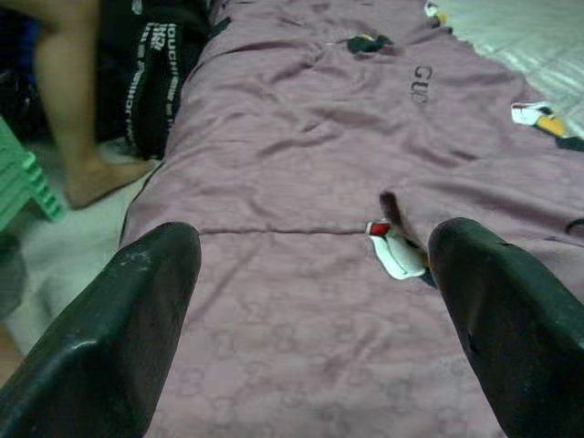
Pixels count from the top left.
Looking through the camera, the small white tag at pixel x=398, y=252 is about 27.1 cm away.
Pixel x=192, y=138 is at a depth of 39.7 cm.
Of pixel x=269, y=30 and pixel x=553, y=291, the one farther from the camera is pixel x=269, y=30.
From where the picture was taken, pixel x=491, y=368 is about 7.4 cm away.
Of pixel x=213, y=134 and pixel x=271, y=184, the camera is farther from pixel x=213, y=134.
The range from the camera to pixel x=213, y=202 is 30.5 cm.
